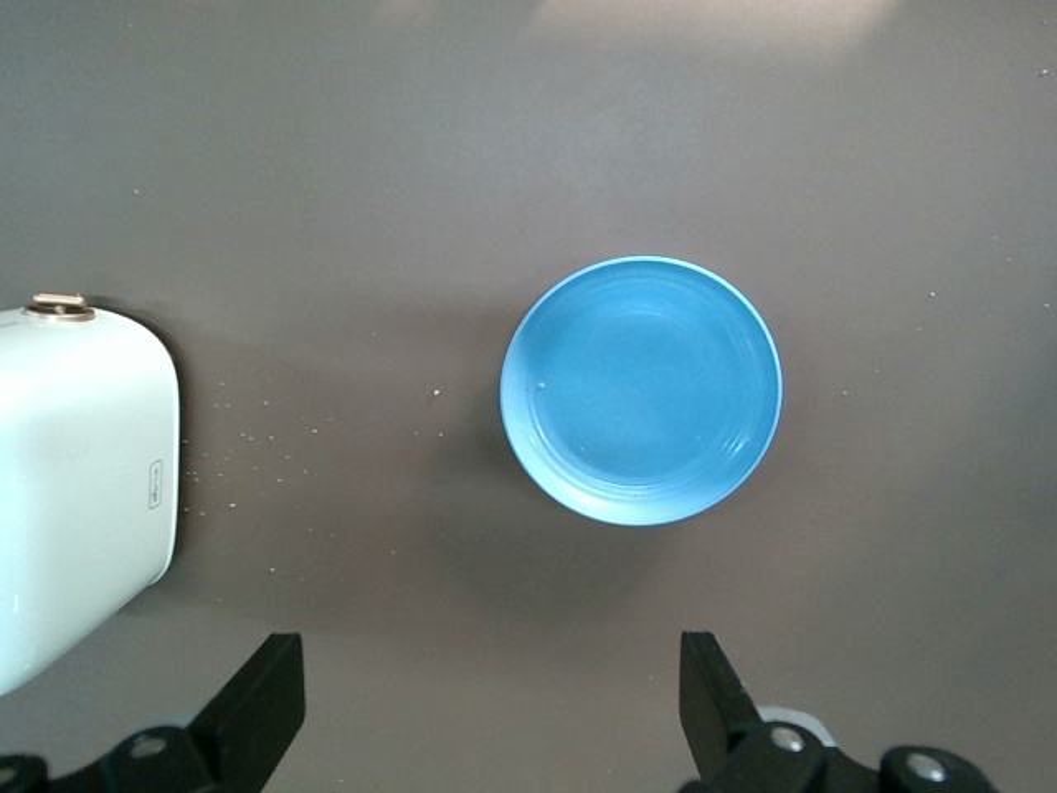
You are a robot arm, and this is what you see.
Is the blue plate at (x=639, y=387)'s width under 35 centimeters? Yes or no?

yes

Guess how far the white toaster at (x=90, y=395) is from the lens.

39.3 centimeters

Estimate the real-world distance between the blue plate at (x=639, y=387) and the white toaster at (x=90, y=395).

36.2 centimeters

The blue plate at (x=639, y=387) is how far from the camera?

47.3 centimeters

